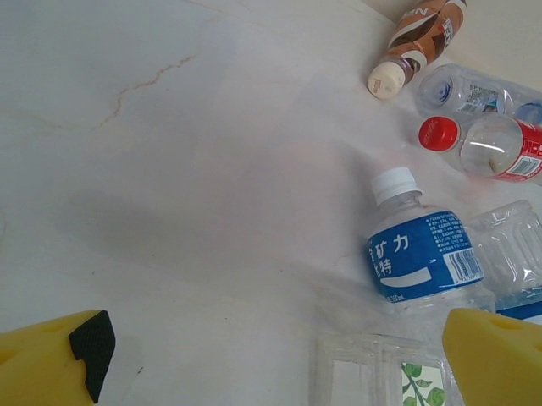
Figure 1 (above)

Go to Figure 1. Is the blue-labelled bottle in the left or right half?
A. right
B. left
A.
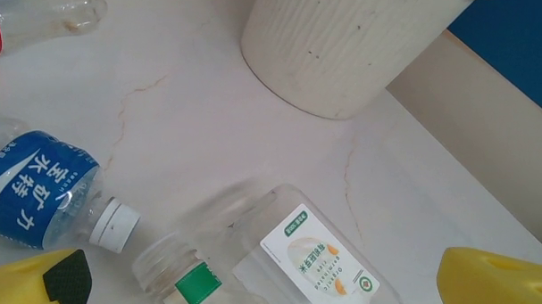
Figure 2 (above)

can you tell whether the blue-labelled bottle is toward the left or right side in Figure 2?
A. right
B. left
B.
